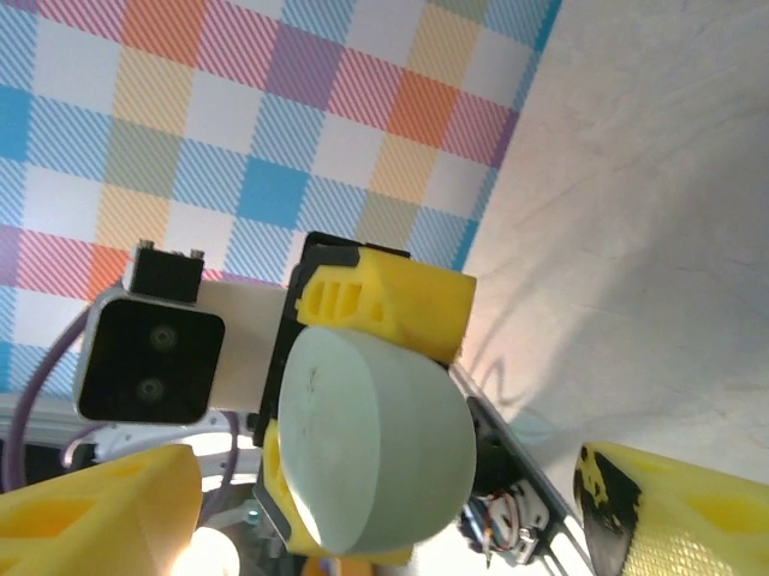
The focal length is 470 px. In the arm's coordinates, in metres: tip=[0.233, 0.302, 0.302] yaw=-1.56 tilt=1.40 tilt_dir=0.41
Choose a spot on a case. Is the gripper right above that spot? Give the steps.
Case: pixel (374, 450)
Spot straight below the gripper: (386, 467)
Error right in the picture ~ 0.013 m (as if seen from straight overhead; perspective puts the point's pixel left of the landing spot)
Error up in the picture ~ -0.002 m
Picture right, in the arm's axes = (cos(yaw), sin(yaw)) = (cos(-1.56), sin(-1.56)) = (0.011, -1.000)
Picture up, in the arm's axes = (-sin(yaw), cos(yaw)) = (1.000, 0.011)
Move = error right * picture right + error up * picture up = 0.013 * (0.011, -1.000) + (-0.002) * (1.000, 0.011) = (-0.002, -0.013) m
Goal = tip + move = (0.233, 0.302) + (-0.002, -0.013) = (0.231, 0.289) m
Distance to move = sqrt((-0.002)**2 + (-0.013)**2) = 0.013 m
Lined up (within 0.02 m)? 0.013 < 0.02, so yes
